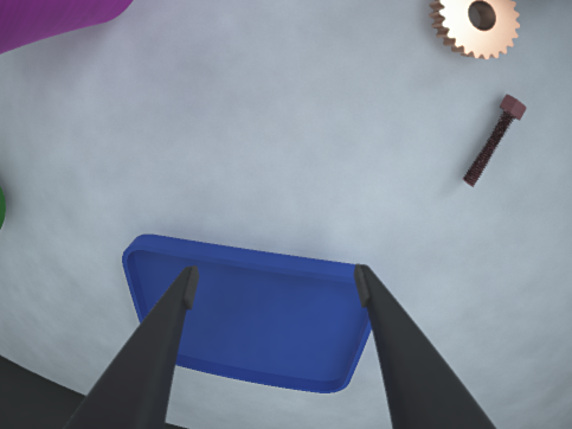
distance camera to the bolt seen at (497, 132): 14 centimetres
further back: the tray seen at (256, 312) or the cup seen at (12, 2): The tray
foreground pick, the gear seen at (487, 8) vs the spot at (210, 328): The gear seen at (487, 8)
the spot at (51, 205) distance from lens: 21 centimetres
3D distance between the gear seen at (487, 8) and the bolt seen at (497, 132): 6 centimetres
